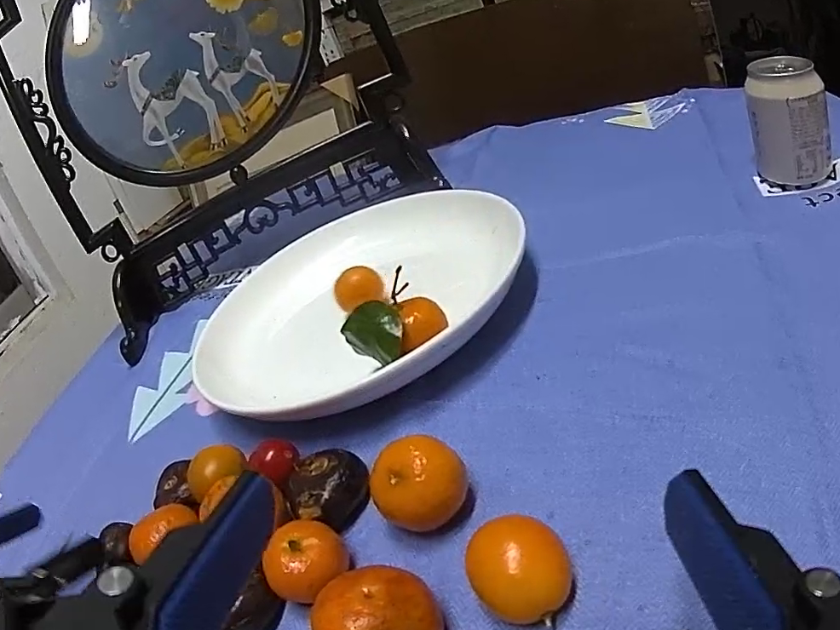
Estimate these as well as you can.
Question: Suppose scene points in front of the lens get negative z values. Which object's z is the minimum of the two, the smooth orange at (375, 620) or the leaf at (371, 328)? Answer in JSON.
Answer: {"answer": "the leaf"}

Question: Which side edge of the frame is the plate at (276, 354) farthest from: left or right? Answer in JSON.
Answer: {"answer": "right"}

